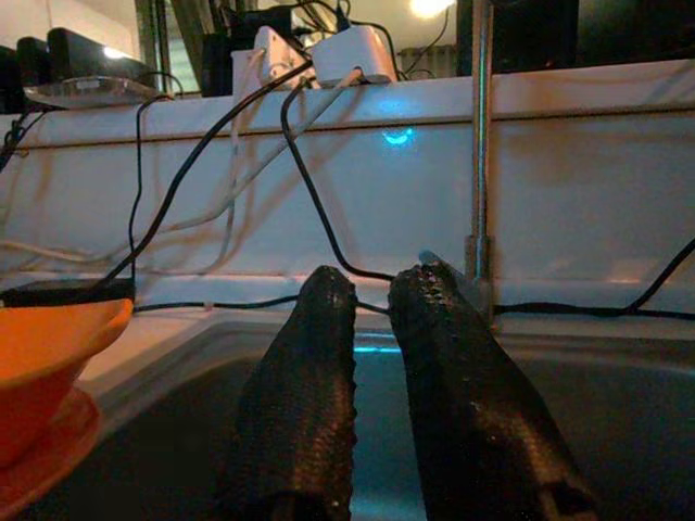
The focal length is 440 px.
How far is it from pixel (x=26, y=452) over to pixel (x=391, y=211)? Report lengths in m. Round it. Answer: Straight line: 0.35 m.
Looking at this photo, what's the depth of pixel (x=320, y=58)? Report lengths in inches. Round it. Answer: Its depth is about 16 in.
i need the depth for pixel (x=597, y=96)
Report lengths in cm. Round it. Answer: About 37 cm.
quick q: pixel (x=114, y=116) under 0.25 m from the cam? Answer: nope
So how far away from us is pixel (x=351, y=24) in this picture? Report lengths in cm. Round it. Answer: About 41 cm from the camera.
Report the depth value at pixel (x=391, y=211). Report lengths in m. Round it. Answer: It's about 0.45 m away.
